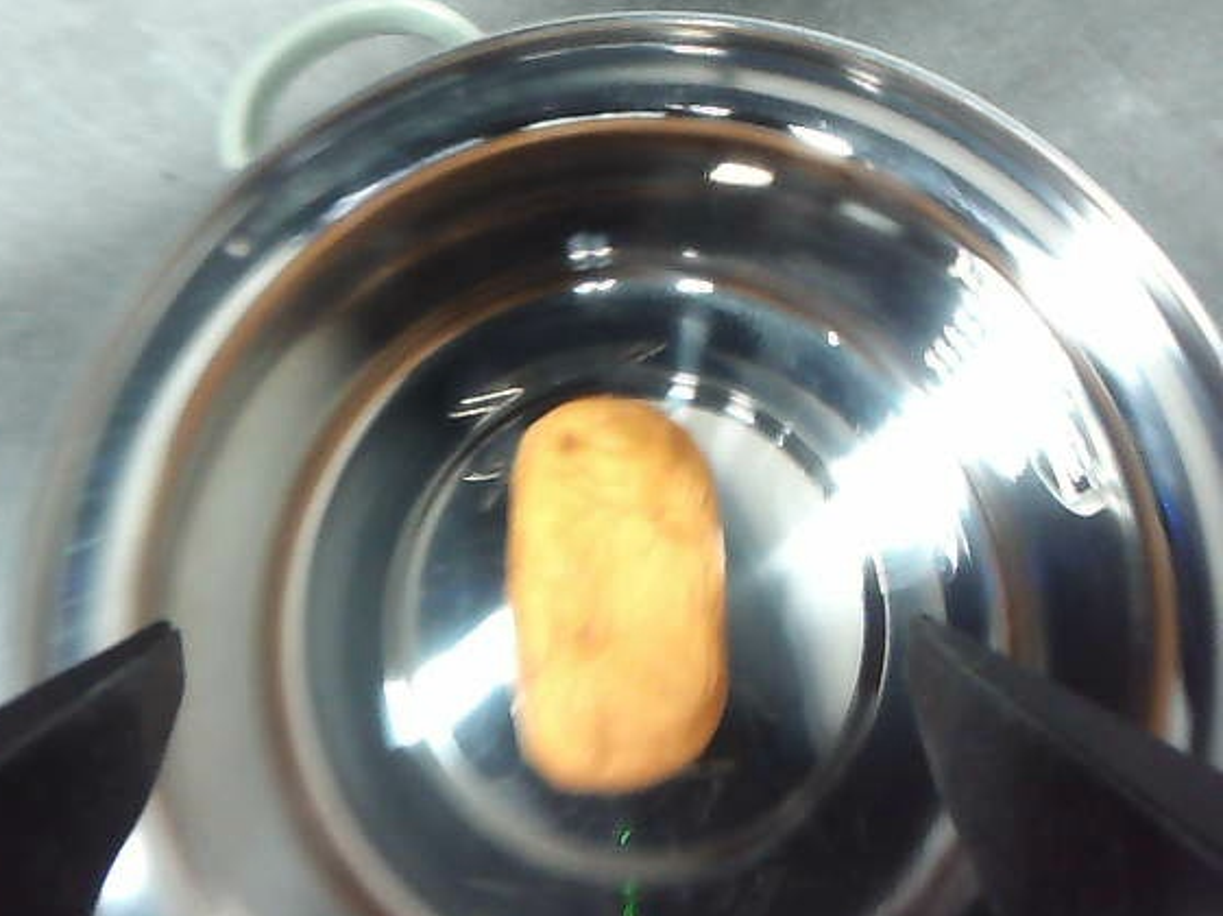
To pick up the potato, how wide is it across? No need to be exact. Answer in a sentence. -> The true width of the potato is 49 millimeters.
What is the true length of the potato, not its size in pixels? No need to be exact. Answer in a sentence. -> The maximum extent of the potato is roughly 90 millimeters.
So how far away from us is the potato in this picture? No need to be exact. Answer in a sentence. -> The camera is separated from the potato by 221 millimeters.
